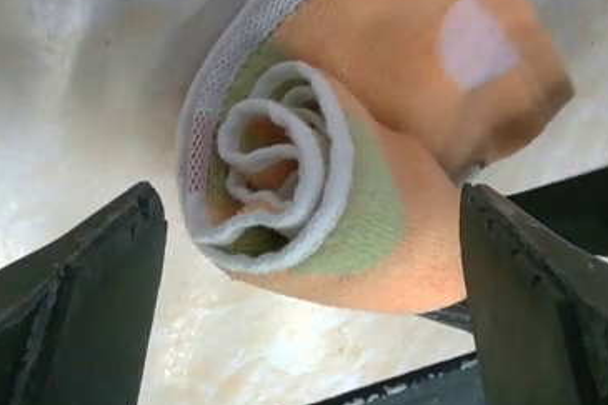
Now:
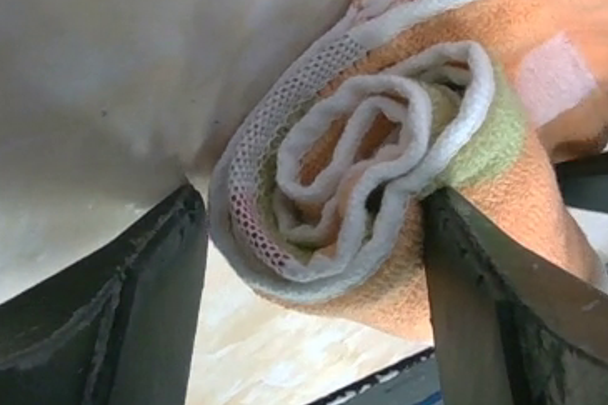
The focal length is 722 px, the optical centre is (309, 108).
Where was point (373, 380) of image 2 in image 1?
[381, 391]
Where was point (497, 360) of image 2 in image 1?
on the gripper
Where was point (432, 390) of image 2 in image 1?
out of view
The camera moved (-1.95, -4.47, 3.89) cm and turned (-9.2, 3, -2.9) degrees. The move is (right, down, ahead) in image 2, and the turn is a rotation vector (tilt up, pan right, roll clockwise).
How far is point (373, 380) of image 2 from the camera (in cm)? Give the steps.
In image 1: (381, 391)
Lens distortion: small
Corrected for the turn = (381, 391) rotated by (9.2, -3, 2.9) degrees = (330, 266)
Shift in y = 266 - 380 = -114 px
Pixels from centre = 266 - 108 = 158 px
Depth = (focal length * move down - pixels from centre * move ahead) / shift = (722 * (-4.47) - 158 * 3.89) / (-114) = (-3227.34 - 614.62) / (-114) = -3841.96 / (-114) = 33.7 cm
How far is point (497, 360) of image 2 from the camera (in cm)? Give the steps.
In image 1: it moves with the camera, so can't triangulate
Estimated depth ~ 8.7 cm
